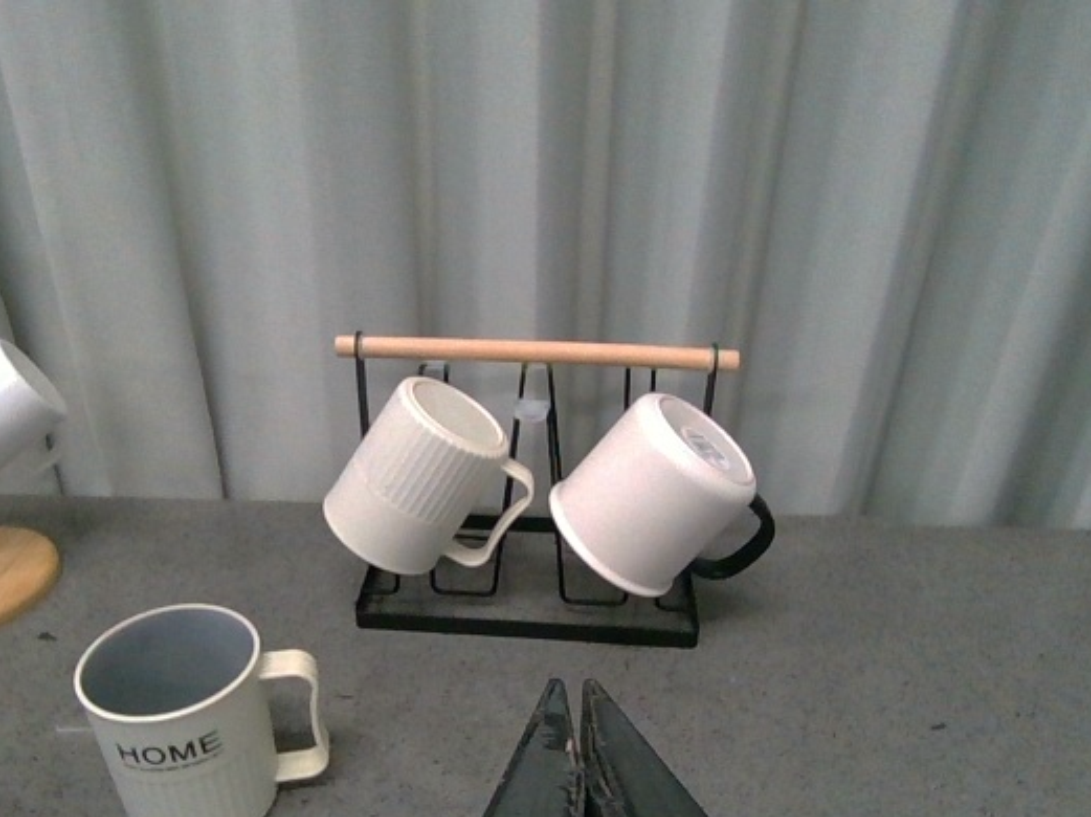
**Jaw opening for the white cup at [664, 480]?
A. 3 cm
B. 11 cm
C. 5 cm**
B

